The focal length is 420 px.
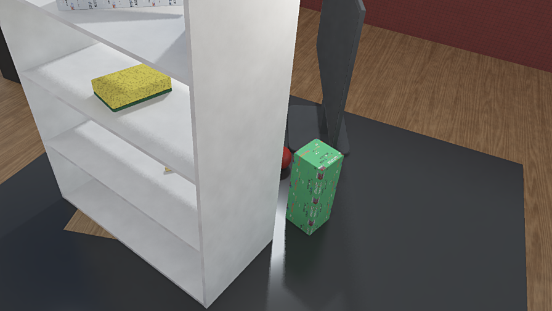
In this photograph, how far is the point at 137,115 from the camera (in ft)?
2.217

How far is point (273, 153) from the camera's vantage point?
72.6cm

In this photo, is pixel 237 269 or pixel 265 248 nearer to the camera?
pixel 237 269

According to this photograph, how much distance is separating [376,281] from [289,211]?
23.2 cm

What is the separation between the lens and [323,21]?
118.5 cm

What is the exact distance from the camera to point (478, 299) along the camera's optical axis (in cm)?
83.8

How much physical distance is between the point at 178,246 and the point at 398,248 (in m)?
0.468

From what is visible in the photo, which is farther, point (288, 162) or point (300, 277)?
point (288, 162)

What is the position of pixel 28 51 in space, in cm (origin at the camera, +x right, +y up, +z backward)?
(-43.4, 18.2, -74.1)

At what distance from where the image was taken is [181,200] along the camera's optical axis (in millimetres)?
757

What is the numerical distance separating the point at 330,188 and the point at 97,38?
1.731 ft

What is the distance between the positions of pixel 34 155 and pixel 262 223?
1.748m

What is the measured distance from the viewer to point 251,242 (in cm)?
81.8

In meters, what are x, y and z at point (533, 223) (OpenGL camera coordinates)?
(1.230, -0.322, -2.019)

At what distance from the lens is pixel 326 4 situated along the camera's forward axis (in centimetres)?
114.5

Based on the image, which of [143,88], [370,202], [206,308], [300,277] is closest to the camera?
[143,88]

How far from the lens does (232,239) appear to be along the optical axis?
0.740m
